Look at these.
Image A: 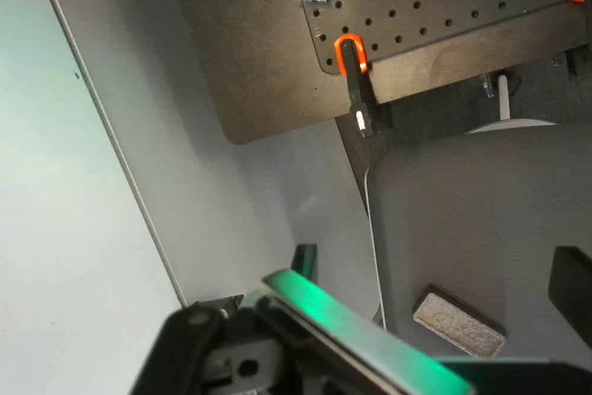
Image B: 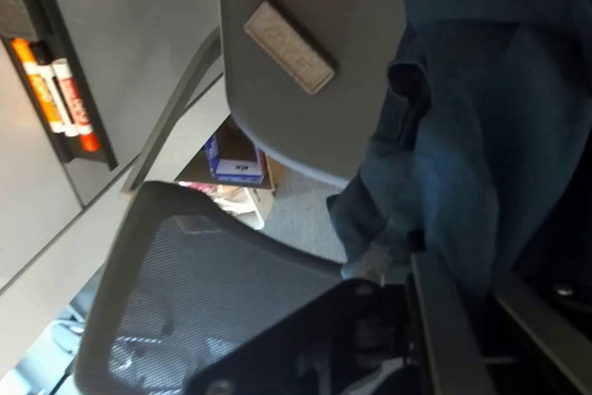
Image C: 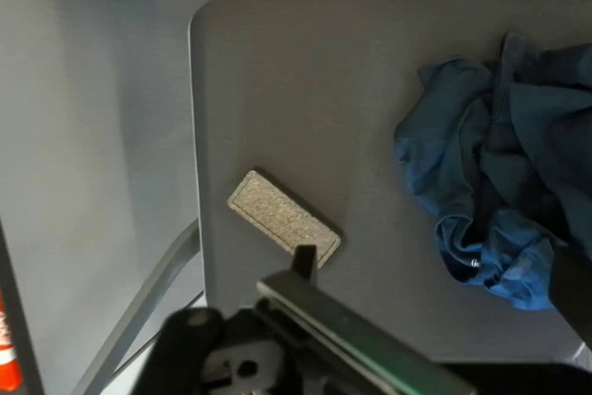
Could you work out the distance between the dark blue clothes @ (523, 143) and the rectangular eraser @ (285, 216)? roughly 259 millimetres
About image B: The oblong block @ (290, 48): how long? roughly 129 millimetres
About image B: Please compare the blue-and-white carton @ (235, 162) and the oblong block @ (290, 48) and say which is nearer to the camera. the oblong block
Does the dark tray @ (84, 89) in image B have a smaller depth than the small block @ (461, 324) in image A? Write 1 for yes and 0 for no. 1
